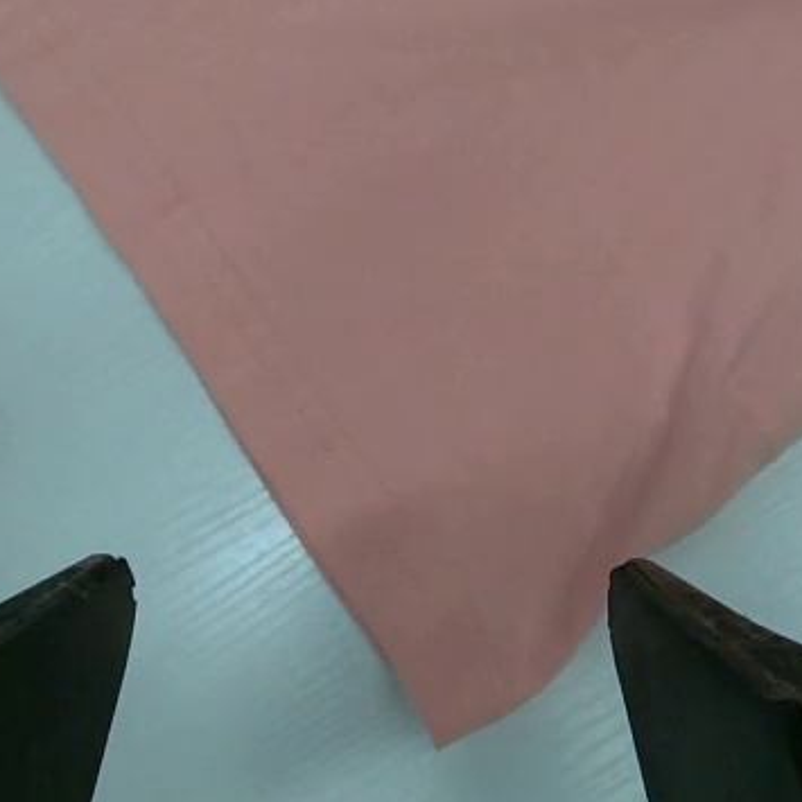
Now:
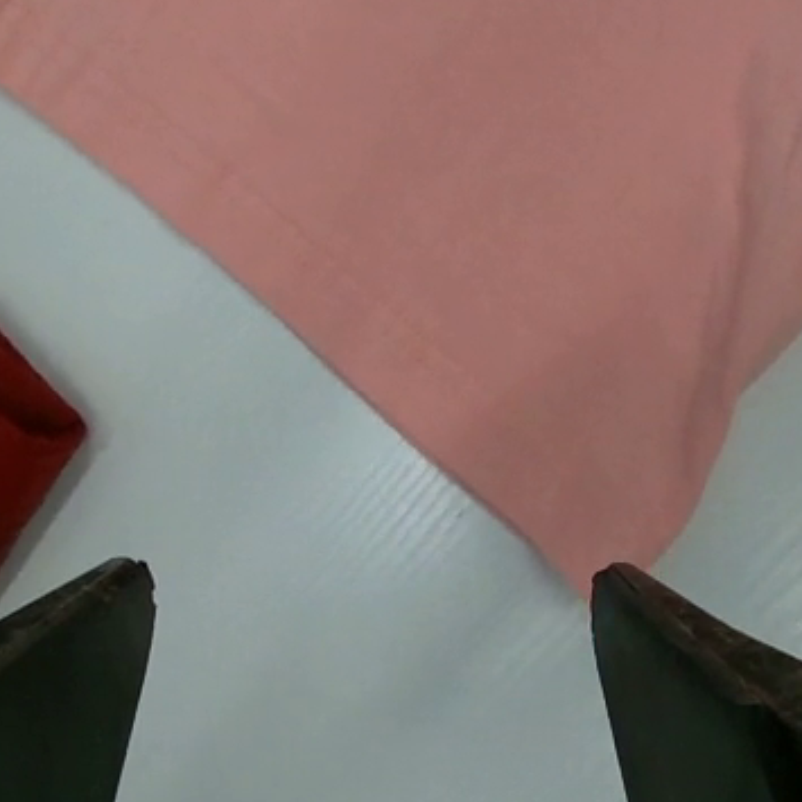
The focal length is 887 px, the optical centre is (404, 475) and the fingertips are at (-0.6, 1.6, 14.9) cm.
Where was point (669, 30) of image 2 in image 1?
[649, 214]
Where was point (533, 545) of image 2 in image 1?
[393, 670]
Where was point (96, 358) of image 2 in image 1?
out of view
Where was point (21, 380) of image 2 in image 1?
out of view
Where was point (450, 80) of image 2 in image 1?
[433, 187]
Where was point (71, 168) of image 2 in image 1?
[13, 142]
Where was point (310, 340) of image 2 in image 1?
[219, 397]
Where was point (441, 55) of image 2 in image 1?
[431, 161]
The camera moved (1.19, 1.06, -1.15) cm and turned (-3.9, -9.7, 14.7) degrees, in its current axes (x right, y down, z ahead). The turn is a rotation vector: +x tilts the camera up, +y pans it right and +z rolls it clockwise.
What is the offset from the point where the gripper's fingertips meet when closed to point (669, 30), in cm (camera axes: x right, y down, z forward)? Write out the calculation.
In image 1: (649, 214)
Lens distortion: small
With the camera's turn undone = (649, 214) rotated by (3.9, 9.7, -14.7) degrees = (736, 51)
Parallax in x = 736 - 669 = 67 px
Pixels from centre = 736 - 404 = 332 px
Depth = (focal length · move right - pixels from centre · move ahead) / parallax = (887 · 1.19 - 332 · (-1.15)) / 67 = (1055.53 - (-381.8)) / 67 = 1437.33 / 67 = 21.5 cm
Right of the camera = (x - centre x) · depth / focal length = (669 - 404) · 21.5 / 887 = 6.4 cm
Down from the camera = (y - centre y) · depth / focal length = (30 - 475) · 21.5 / 887 = -10.8 cm
From the fingertips = (right, down, depth) - fingertips = (6.4, -10.8, 21.5) - (-0.6, 1.6, 14.9) = (7.0, -12.4, 6.6) cm
If I closed now, would that point be between the fingertips? no
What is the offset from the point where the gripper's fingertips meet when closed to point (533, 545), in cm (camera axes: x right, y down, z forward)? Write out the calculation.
In image 1: (393, 670)
Lens distortion: small
With the camera's turn undone = (393, 670) rotated by (3.9, 9.7, -14.7) degrees = (585, 588)
Parallax in x = 585 - 533 = 52 px
Pixels from centre = 585 - 404 = 181 px
Depth = (focal length · move right - pixels from centre · move ahead) / parallax = (887 · 1.19 - 181 · (-1.15)) / 52 = (1055.53 - (-208.15)) / 52 = 1263.68 / 52 = 24.3 cm
Right of the camera = (x - centre x) · depth / focal length = (533 - 404) · 24.3 / 887 = 3.5 cm
Down from the camera = (y - centre y) · depth / focal length = (545 - 475) · 24.3 / 887 = 1.9 cm
From the fingertips = (right, down, depth) - fingertips = (3.5, 1.9, 24.3) - (-0.6, 1.6, 14.9) = (4.1, 0.3, 9.4) cm
If I closed now, would that point be between the fingertips? no
